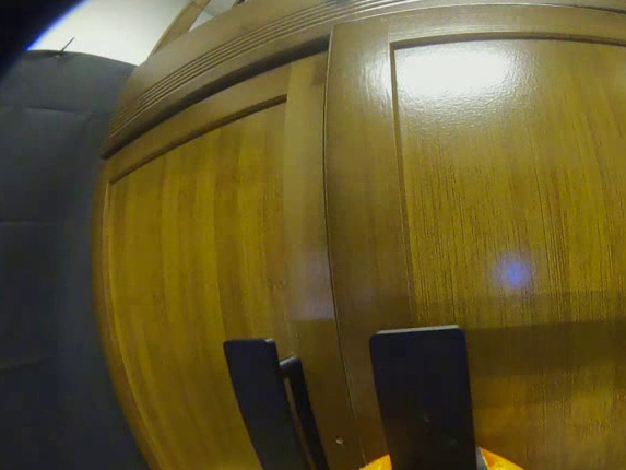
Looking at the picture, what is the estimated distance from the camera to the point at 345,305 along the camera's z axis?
0.15 metres

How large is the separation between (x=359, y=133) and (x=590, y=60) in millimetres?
122

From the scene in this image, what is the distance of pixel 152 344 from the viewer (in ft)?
0.80

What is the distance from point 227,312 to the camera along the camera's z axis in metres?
0.20

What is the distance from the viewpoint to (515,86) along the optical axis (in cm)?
13.1

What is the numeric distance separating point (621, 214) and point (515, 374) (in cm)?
9.0

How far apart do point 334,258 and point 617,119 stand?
148 millimetres

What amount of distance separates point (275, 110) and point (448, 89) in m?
0.10

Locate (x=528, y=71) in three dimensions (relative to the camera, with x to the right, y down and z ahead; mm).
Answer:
(88, -95, 129)

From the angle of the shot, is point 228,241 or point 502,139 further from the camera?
point 228,241

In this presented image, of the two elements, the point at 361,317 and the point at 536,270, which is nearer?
the point at 536,270

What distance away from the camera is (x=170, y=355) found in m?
0.23

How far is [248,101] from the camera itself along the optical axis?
0.697 ft

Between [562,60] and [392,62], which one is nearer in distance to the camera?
[562,60]

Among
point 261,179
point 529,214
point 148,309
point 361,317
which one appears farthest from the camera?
point 148,309

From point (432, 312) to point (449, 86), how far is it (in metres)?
0.12

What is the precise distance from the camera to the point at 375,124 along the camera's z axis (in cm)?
15.9

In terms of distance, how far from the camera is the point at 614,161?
105 millimetres

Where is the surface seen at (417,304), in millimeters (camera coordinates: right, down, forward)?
(43, 32, 138)

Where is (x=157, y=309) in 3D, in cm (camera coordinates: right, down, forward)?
(-11.8, 5.3, 23.9)

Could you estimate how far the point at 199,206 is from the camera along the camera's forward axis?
22.2cm

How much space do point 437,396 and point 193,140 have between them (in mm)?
232

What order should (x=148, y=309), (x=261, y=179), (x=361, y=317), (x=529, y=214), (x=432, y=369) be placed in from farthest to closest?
1. (x=148, y=309)
2. (x=261, y=179)
3. (x=361, y=317)
4. (x=529, y=214)
5. (x=432, y=369)
